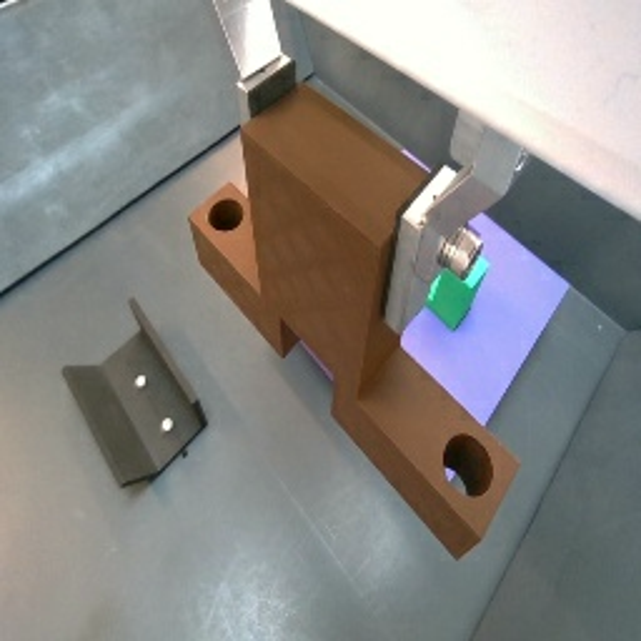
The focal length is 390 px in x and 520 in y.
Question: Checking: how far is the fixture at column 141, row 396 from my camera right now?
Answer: 40.6 centimetres

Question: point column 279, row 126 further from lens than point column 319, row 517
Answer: no

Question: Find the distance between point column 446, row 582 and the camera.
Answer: 34.4 centimetres

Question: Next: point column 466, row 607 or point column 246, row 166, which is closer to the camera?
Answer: point column 246, row 166

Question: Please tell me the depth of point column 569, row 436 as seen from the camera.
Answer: 40.5 centimetres

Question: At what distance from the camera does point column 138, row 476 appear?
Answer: 35.4 centimetres

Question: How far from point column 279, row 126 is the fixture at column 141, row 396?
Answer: 34.1 centimetres

